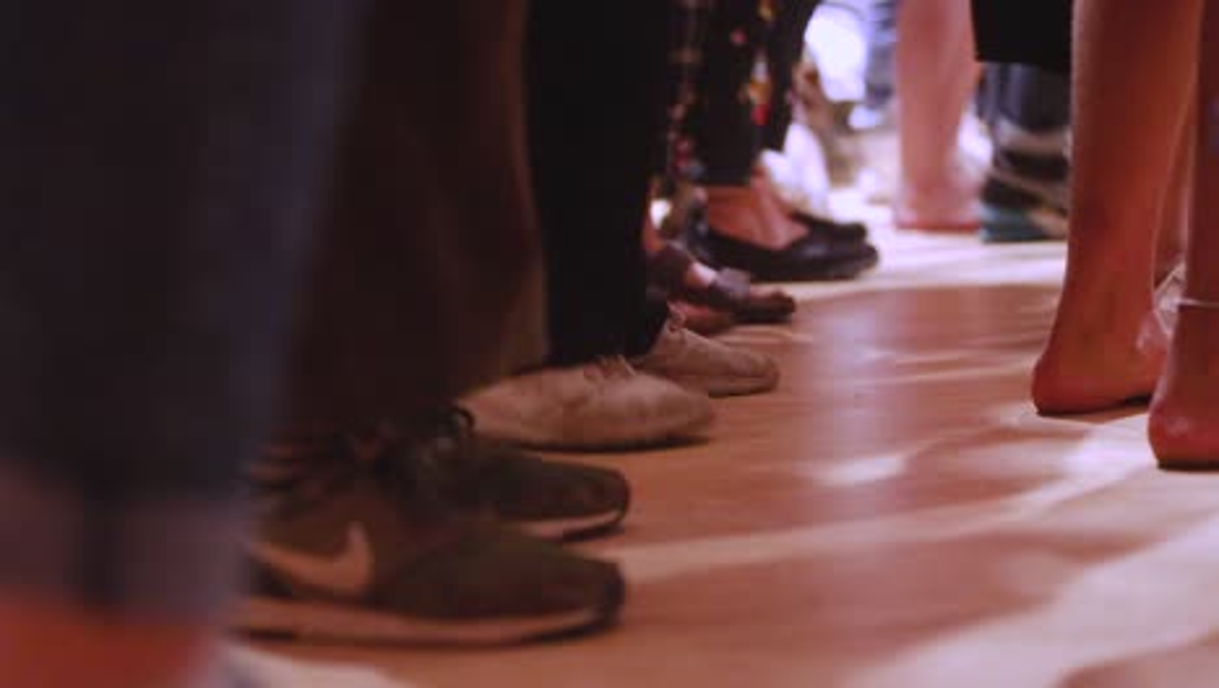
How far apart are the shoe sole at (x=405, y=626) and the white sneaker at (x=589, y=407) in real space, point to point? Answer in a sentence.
The shoe sole at (x=405, y=626) and the white sneaker at (x=589, y=407) are 0.7 metres apart.
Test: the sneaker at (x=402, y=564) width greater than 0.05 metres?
yes
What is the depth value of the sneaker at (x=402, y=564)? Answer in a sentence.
The distance from the camera to the sneaker at (x=402, y=564) comes out to 1.7 metres.
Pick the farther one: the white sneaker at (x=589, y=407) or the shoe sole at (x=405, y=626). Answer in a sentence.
Checking the white sneaker at (x=589, y=407) against the shoe sole at (x=405, y=626), the farther from the camera turns out to be the white sneaker.
